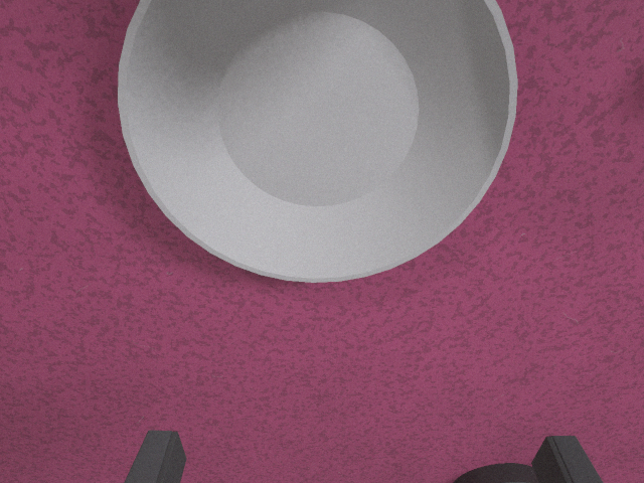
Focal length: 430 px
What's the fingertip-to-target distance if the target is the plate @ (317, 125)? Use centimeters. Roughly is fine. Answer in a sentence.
The Euclidean distance from the gripper fingertips to the plate @ (317, 125) is 14 cm.
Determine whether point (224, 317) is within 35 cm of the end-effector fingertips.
Yep
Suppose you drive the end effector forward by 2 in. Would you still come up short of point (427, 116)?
Yep
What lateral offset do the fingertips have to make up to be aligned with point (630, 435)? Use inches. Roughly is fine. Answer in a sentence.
Relative to the jaws, the side-to-side position of point (630, 435) is 10 in right.
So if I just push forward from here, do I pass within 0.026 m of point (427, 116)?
Nope
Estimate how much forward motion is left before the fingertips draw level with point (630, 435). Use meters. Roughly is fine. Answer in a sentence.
The remaining forward travel before the fingers are even with point (630, 435) is 0.16 m.
